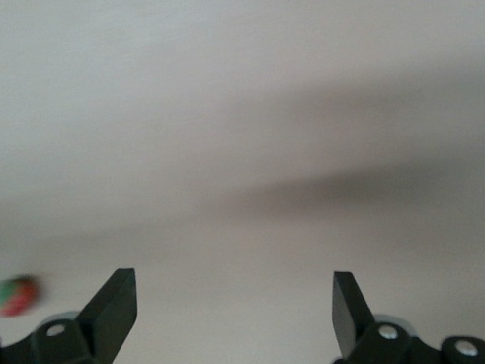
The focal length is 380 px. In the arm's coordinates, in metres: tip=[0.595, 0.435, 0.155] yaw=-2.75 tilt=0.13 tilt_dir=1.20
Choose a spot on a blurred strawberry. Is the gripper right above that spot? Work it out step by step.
Blurred strawberry: at (16, 296)
Going straight down, the gripper lands at: (263, 175)
Error right in the image ~ -0.231 m
Error up in the image ~ -0.117 m
Image right, in the arm's axes = (cos(yaw), sin(yaw)) = (cos(-2.75), sin(-2.75)) = (-0.924, -0.382)
Image up, in the arm's axes = (-sin(yaw), cos(yaw)) = (0.382, -0.924)
Move = error right * image right + error up * image up = -0.231 * (-0.924, -0.382) + (-0.117) * (0.382, -0.924) = (0.169, 0.196) m
New position = tip + move = (0.595, 0.435) + (0.169, 0.196) = (0.764, 0.631) m
Length of the move = sqrt(0.169**2 + 0.196**2) = 0.259 m
Lined up (within 0.02 m)? 0.259 >= 0.02, so no
